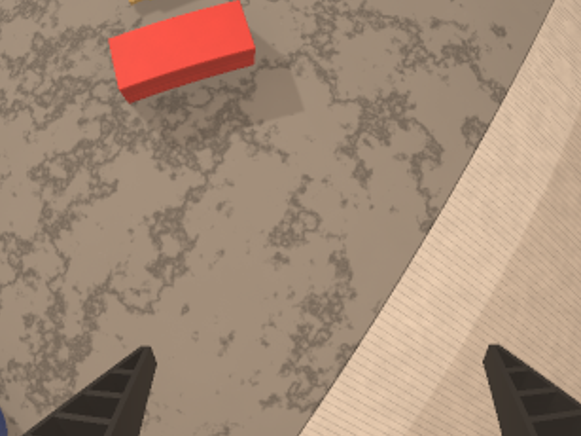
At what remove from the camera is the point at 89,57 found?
9.54 inches

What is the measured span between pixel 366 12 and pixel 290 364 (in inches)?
9.09

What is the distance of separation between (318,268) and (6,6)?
0.286 meters

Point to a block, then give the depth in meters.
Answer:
(182, 50), 0.225 meters

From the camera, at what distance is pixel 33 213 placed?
0.758ft

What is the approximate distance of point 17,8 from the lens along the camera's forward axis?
9.41 inches

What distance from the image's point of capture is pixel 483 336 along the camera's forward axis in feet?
3.869

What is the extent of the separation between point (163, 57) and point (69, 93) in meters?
0.070

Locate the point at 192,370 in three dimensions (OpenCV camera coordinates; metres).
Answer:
(-0.058, 0.087, 0.235)

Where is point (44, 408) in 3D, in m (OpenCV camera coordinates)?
(-0.157, 0.114, 0.221)

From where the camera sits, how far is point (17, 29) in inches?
9.37

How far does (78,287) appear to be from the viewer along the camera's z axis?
0.231 m

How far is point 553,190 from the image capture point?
1250mm

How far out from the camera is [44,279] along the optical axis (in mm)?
229
